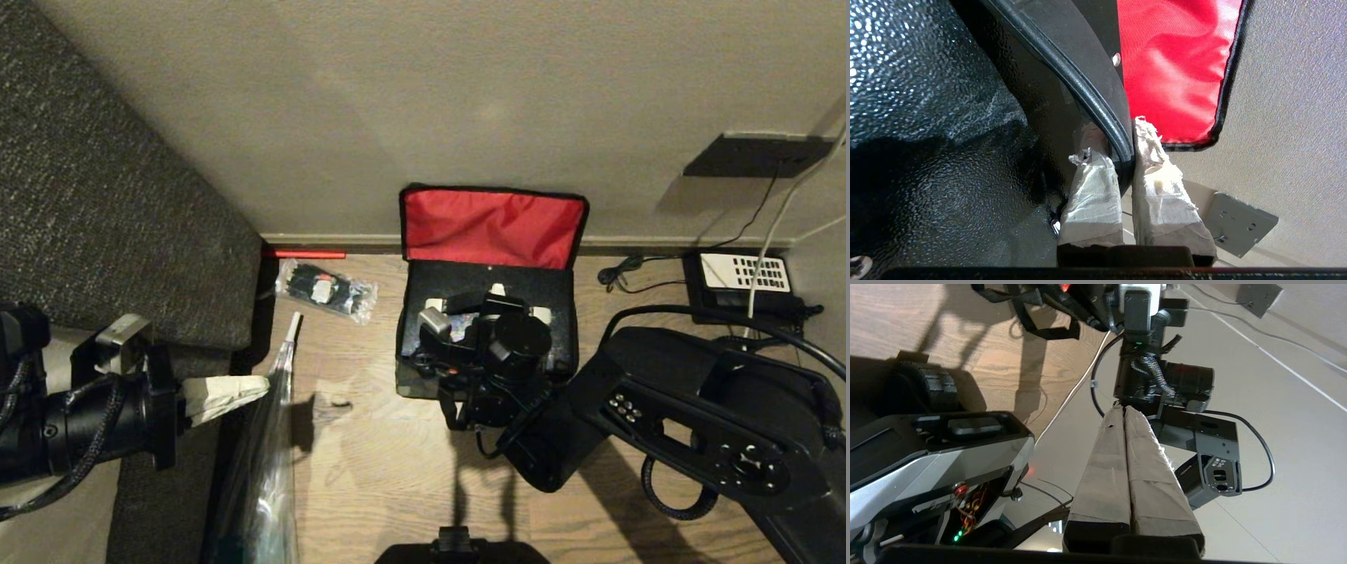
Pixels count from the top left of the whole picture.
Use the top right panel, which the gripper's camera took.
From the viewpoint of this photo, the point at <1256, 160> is 303 mm away.
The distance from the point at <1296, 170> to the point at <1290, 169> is 6 mm.
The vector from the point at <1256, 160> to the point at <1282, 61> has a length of 128 mm.
